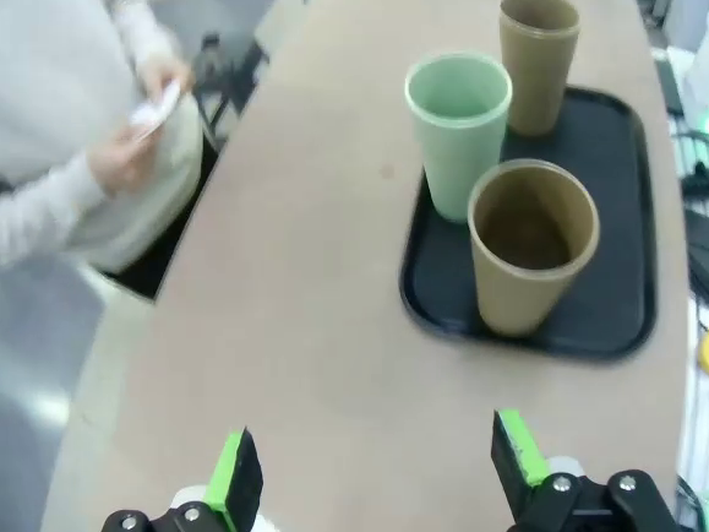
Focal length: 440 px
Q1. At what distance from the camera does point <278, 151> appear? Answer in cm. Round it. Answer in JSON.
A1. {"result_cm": 56}

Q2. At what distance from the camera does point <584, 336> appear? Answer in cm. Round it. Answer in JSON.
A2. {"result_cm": 38}

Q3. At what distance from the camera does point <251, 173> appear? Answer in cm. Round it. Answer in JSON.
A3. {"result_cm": 55}

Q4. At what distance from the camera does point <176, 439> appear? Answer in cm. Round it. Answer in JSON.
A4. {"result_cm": 42}

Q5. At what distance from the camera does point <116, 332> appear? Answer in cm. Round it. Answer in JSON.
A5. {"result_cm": 157}

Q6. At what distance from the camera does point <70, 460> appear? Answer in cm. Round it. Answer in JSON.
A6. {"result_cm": 137}

